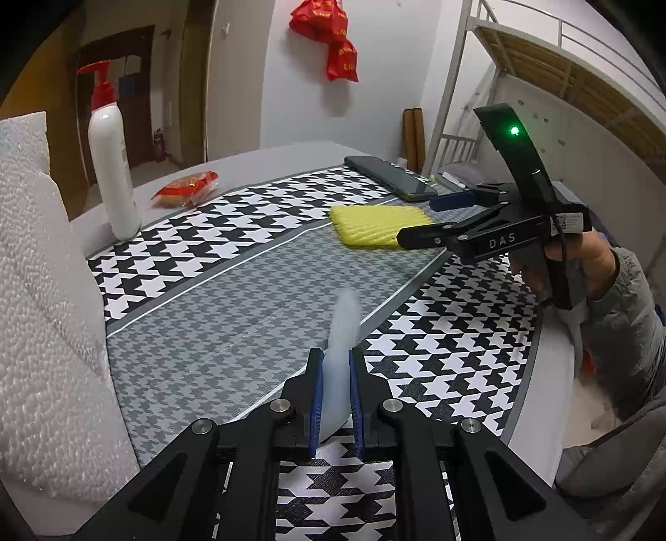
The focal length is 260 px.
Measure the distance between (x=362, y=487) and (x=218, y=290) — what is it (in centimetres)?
16.1

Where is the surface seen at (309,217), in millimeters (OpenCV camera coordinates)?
(-26, -76, 265)

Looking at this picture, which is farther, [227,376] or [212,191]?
[212,191]

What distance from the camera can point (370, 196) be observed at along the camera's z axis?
1.078 feet

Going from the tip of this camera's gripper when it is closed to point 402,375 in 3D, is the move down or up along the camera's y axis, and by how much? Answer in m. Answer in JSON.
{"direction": "down", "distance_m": 0.019}

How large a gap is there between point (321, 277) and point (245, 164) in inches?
11.50

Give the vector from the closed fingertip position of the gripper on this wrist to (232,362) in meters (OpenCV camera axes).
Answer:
(-0.061, 0.008, 0.010)

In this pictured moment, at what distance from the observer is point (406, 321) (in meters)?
0.181

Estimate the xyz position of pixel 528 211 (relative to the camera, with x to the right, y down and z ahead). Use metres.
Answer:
(0.139, -0.057, 0.140)

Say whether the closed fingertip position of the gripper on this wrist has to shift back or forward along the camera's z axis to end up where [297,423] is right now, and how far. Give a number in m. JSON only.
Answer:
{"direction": "back", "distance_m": 0.058}

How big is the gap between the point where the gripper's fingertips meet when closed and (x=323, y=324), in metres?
0.042

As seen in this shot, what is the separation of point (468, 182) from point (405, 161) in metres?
0.860

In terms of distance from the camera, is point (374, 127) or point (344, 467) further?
point (374, 127)

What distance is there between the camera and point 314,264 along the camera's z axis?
21.3 cm

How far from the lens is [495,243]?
145mm

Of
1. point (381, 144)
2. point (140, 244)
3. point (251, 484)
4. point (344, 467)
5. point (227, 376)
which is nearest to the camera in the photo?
point (251, 484)

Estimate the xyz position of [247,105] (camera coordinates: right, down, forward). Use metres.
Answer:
(-0.475, -1.000, 1.062)

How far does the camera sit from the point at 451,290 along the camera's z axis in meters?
0.213

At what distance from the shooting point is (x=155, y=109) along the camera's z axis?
208.2 cm

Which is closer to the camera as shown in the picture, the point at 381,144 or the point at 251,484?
the point at 251,484

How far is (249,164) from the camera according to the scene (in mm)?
371

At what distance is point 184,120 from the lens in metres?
1.789

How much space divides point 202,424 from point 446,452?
75 millimetres

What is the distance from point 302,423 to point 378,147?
2151 mm

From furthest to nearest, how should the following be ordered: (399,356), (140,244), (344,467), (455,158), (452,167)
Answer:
(455,158), (452,167), (140,244), (399,356), (344,467)

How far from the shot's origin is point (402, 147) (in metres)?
2.044

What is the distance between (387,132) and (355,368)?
2.166m
